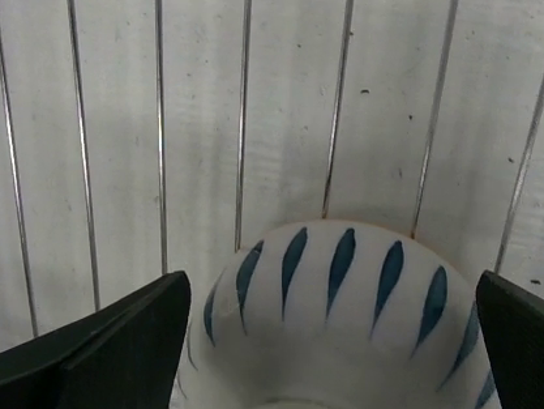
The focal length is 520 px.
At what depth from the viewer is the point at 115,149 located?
22.1 centimetres

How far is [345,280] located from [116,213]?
0.125 metres

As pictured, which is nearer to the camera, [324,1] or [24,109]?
[324,1]

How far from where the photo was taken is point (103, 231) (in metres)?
0.237

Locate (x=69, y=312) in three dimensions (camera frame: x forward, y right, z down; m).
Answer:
(0.260, -0.097, 0.052)

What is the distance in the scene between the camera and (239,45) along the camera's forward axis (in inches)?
7.49

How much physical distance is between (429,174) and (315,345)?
3.26 inches

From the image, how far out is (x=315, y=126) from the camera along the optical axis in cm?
19.2

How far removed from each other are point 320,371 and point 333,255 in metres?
0.034

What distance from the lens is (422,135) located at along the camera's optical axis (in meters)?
0.181

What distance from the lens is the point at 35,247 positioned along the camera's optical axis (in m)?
0.252

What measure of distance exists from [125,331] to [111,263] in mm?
142

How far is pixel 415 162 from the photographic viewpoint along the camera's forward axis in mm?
184

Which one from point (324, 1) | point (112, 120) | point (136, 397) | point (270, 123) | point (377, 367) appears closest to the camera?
point (136, 397)

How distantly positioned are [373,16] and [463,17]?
1.18 inches

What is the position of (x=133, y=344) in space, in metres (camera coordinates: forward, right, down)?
(0.110, -0.028, 0.029)

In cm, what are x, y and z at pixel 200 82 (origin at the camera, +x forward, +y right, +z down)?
(20.0, -2.7, -4.6)

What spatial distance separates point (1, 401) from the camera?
0.068 metres

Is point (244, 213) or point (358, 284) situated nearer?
point (358, 284)

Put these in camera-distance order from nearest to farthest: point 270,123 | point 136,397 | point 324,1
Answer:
point 136,397 → point 324,1 → point 270,123

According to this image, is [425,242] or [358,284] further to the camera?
[425,242]

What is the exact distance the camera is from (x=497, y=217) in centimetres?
18.2

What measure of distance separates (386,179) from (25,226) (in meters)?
0.168
